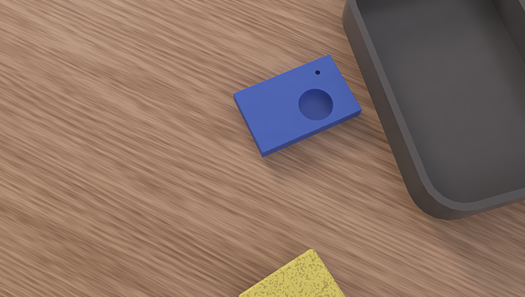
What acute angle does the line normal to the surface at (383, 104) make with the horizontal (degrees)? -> 0°.
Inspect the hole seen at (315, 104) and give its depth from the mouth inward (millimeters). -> 11 mm.
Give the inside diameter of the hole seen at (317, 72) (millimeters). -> 5 mm.
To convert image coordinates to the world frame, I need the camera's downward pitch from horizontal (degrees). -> 70°.
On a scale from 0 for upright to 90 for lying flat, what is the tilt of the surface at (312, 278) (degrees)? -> 90°.
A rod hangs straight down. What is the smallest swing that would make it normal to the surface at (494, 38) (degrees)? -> 0°.
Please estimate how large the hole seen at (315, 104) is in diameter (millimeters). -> 32 mm.
